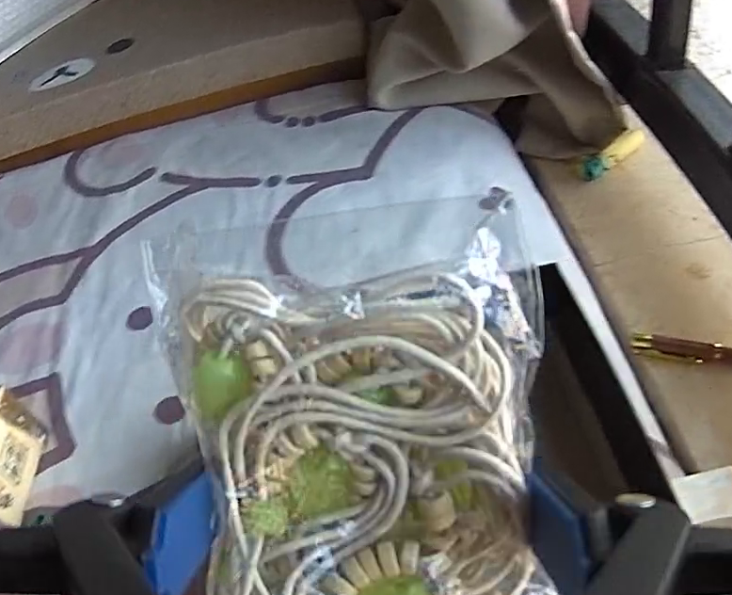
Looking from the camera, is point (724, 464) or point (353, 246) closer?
point (724, 464)

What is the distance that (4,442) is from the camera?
1.190ft

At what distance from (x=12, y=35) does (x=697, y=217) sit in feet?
2.277

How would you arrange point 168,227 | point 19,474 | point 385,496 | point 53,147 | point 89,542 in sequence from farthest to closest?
point 53,147 → point 168,227 → point 19,474 → point 385,496 → point 89,542

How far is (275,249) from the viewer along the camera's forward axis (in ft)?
1.610

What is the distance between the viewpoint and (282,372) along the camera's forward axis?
121 millimetres

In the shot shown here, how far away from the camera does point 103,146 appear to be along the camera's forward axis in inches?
24.05

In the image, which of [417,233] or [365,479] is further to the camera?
[417,233]

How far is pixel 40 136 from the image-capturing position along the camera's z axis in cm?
58.8

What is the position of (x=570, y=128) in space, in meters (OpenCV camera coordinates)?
(0.180, -0.149, 0.589)

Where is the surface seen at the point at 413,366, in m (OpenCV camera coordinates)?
(0.008, 0.012, 0.119)

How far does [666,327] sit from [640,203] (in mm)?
130

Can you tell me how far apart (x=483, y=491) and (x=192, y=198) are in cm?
46.8

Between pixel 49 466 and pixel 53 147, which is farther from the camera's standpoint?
pixel 53 147

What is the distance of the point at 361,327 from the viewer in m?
0.120

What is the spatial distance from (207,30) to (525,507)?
1.925 feet

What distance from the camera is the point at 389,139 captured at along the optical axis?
55.9cm

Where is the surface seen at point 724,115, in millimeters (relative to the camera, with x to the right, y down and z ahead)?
(257, -131, 445)

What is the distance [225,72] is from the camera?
0.587 m

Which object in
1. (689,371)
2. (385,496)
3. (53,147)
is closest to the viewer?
(385,496)

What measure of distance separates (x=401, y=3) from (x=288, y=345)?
0.582 m

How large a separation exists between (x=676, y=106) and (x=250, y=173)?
1.095 ft

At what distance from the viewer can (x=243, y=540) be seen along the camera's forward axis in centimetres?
11.7
